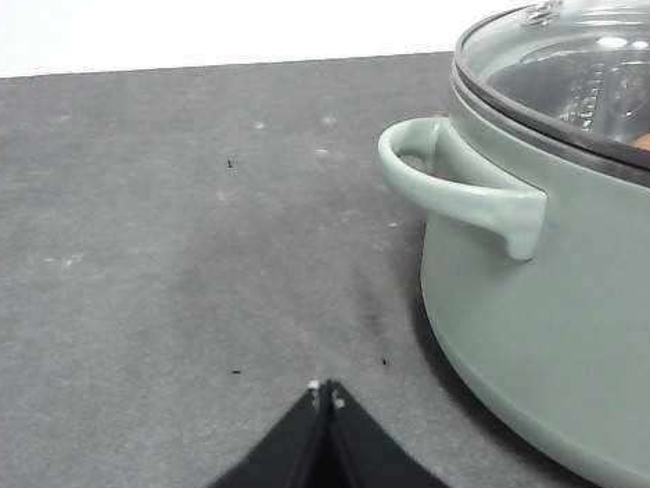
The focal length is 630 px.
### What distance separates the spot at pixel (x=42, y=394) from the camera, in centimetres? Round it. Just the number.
29

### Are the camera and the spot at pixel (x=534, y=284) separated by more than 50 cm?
Nope

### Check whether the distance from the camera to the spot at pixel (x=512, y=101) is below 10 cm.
Nope

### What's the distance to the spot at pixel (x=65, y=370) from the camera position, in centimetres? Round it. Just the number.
31

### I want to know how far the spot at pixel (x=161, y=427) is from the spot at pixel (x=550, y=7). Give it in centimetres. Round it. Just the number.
28

